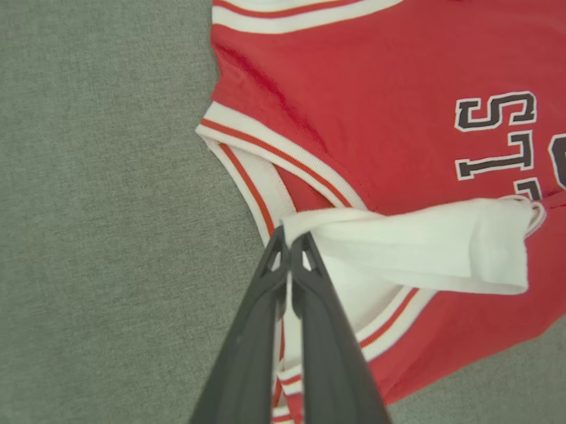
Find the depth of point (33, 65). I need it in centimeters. 13.5 cm.
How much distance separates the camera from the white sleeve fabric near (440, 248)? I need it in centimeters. 12.5 cm.
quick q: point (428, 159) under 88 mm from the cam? No.
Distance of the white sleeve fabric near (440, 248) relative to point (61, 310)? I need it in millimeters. 173 mm.
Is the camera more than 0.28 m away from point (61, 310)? No.
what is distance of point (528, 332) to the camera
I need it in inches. 6.6 in.
